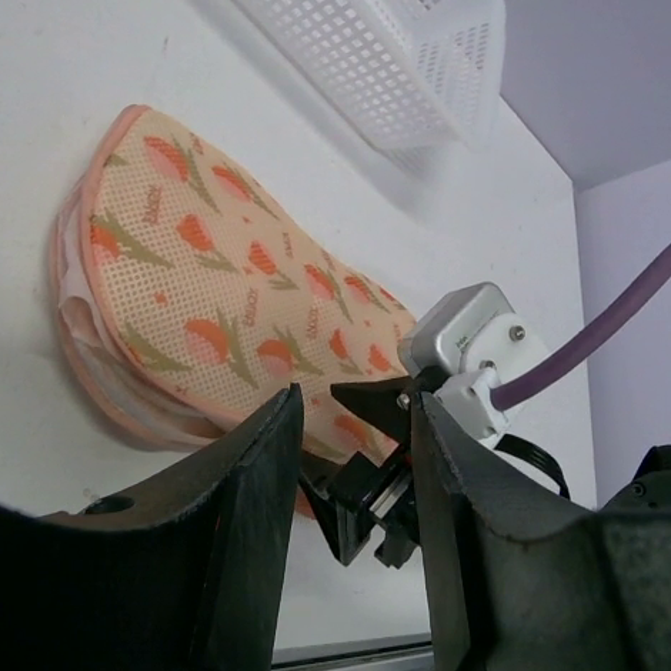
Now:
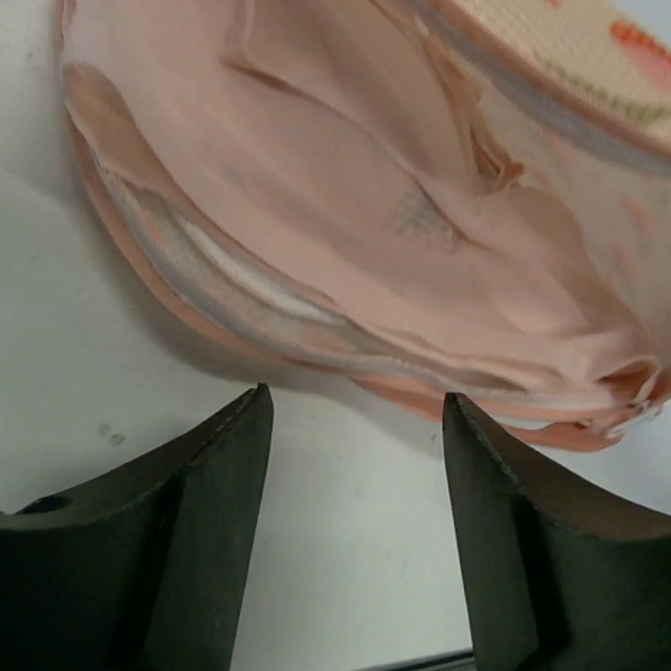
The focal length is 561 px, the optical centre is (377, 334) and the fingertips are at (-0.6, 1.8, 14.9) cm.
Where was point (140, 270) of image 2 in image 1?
[95, 396]
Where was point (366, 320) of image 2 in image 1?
[214, 418]
